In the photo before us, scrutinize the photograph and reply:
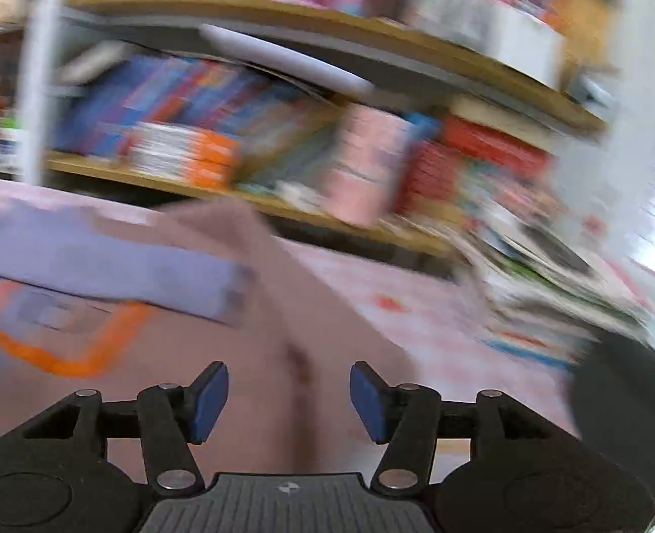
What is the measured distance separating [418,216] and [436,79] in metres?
0.241

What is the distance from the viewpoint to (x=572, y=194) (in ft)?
1.840

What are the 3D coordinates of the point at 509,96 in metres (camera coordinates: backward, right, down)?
(-0.546, 0.318, -0.289)

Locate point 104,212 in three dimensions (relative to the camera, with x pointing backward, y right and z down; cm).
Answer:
(-46.2, -31.3, -7.9)

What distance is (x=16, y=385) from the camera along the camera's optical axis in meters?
0.164

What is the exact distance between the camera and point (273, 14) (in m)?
0.451

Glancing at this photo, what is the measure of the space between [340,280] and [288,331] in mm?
158

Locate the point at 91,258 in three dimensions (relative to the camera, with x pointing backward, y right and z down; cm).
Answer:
(-30.9, -22.4, -0.9)

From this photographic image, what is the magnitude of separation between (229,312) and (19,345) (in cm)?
17.7

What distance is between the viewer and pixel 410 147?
1.841 ft

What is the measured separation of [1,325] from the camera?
0.654 ft

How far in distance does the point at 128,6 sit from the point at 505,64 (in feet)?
1.921

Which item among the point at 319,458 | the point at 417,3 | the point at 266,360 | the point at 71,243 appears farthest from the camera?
the point at 417,3

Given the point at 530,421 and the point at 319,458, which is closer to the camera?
the point at 530,421

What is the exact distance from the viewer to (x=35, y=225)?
33.8 centimetres

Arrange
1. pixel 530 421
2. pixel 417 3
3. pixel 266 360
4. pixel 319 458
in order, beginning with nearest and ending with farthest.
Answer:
pixel 530 421, pixel 319 458, pixel 266 360, pixel 417 3

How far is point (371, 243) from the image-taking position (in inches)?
22.44

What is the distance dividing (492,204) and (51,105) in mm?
763

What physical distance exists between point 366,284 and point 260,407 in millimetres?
257

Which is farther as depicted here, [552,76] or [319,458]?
[552,76]

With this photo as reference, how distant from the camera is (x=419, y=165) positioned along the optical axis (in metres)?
0.581

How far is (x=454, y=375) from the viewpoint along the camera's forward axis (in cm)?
33.0

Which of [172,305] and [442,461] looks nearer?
[442,461]
